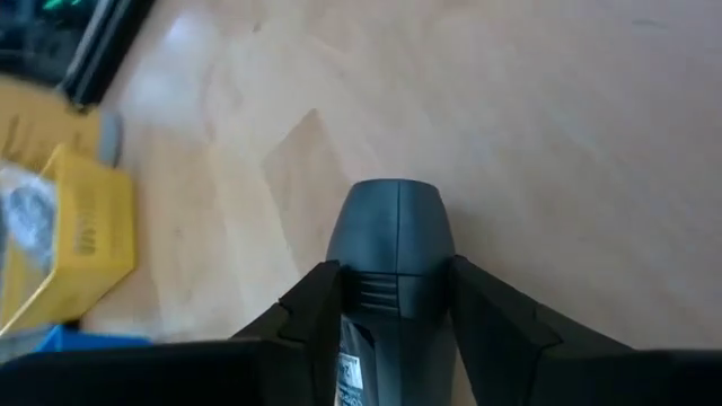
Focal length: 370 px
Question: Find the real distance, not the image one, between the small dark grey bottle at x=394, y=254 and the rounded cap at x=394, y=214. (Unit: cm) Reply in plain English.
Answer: Measured point to point, the small dark grey bottle at x=394, y=254 and the rounded cap at x=394, y=214 are 1.1 centimeters apart.

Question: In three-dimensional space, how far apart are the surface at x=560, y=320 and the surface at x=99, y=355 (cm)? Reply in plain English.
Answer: Straight-line distance, the surface at x=560, y=320 to the surface at x=99, y=355: 7.1 centimeters.

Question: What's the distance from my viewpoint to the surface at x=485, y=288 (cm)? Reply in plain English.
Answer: The surface at x=485, y=288 sits 8.4 centimeters from the camera.

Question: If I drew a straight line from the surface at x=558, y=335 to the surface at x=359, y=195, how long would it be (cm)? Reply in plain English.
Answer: From the surface at x=558, y=335 to the surface at x=359, y=195 it is 6.0 centimeters.

